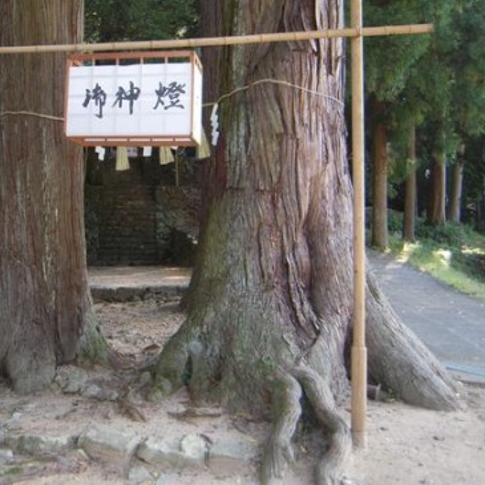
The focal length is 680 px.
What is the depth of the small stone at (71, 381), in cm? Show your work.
Opposite edges: (54, 379), (88, 379)
Actual size ≈ 26.0 cm
Size in pixels = 88 − 54 = 34 px
Distance = focal length × actual size / size in pixels = 680 × 26.0 / 34 = 520.0 cm
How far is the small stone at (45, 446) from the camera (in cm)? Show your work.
Opposite edges: (16, 444), (74, 444)
Actual size ≈ 34.6 cm
Size in pixels = 74 − 16 = 58 px
Distance = focal length × actual size / size in pixels = 680 × 34.6 / 58 = 405.7 cm
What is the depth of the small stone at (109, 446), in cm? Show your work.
Opposite edges: (78, 438), (135, 451)
Actual size ≈ 34.7 cm
Size in pixels = √((135 − 78)² + (451 − 438)²) = 58 px
Distance = focal length × actual size / size in pixels = 680 × 34.7 / 58 = 406.8 cm
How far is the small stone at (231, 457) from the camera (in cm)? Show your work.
Opposite edges: (206, 457), (254, 457)
Actual size ≈ 27.4 cm
Size in pixels = 254 − 206 = 48 px
Distance = focal length × actual size / size in pixels = 680 × 27.4 / 48 = 388.2 cm
